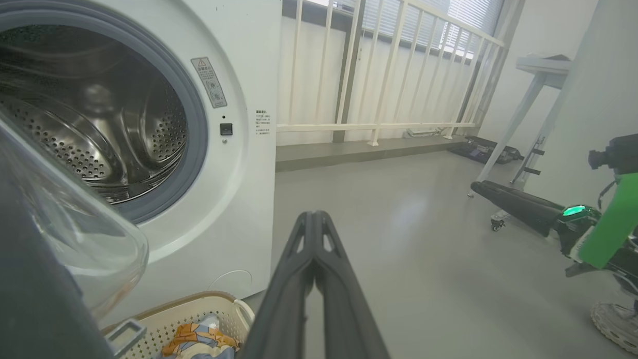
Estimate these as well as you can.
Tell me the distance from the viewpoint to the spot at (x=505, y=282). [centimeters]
Around 85.0 centimeters.

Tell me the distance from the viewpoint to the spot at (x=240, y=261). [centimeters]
Around 60.7 centimeters.

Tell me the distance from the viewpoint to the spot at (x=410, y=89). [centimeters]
Around 171.0 centimeters.

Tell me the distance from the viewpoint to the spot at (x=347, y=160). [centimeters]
Around 166.0 centimeters.

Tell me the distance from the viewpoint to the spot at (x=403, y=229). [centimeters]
Around 106.0 centimeters.

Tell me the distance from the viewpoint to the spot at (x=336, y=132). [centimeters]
Around 178.0 centimeters.

